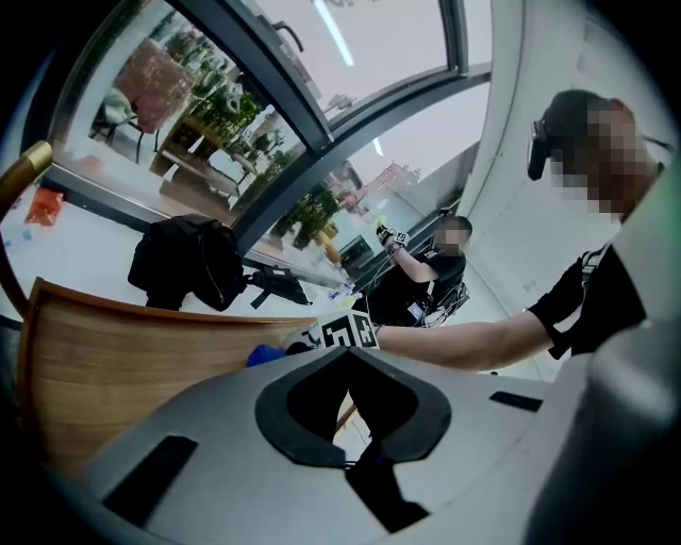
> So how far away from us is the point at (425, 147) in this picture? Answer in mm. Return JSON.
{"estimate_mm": 852}
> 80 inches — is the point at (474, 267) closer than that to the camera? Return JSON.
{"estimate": false}
